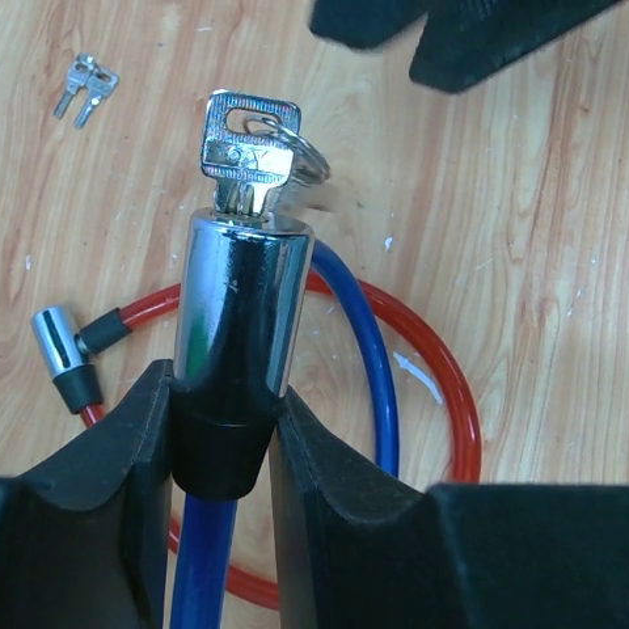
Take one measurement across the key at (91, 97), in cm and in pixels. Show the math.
Real size ~ 3.9 cm
Edge pixels: (75, 122), (109, 71)
Apparent size = sqrt((109 - 75)**2 + (122 - 71)**2) = 61 px
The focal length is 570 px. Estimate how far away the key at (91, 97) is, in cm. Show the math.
Depth = focal length * real size / apparent size = 570 * 3.9 / 61 = 36.4 cm
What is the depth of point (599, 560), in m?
0.032
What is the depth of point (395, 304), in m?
0.283
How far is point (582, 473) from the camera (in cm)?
25.9
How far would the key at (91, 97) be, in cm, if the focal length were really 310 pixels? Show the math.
Depth = focal length * real size / apparent size = 310 * 3.9 / 61 = 19.8 cm
